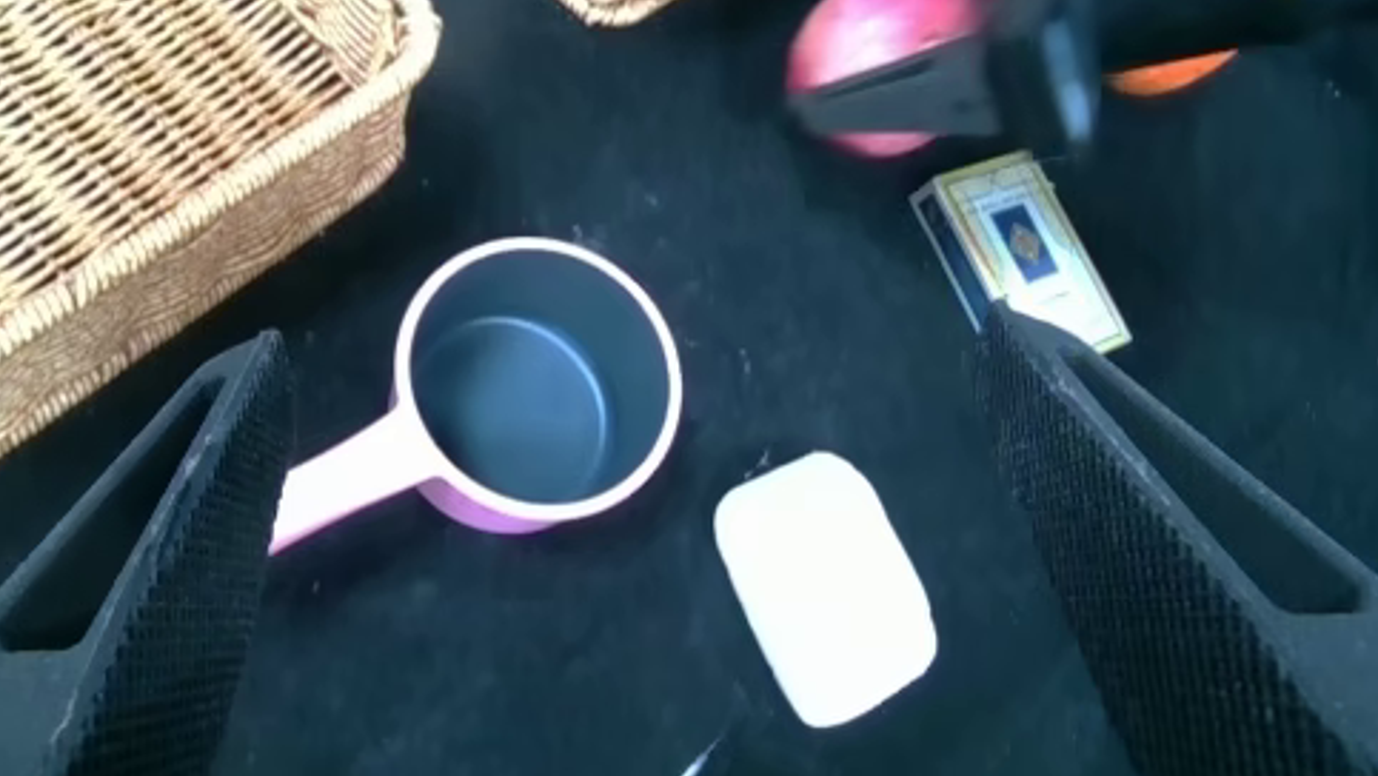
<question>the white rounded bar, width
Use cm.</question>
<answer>6.0 cm</answer>
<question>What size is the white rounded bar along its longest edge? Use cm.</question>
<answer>8.5 cm</answer>
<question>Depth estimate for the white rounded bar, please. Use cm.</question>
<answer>31.5 cm</answer>
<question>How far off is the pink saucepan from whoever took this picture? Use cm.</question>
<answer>32.0 cm</answer>
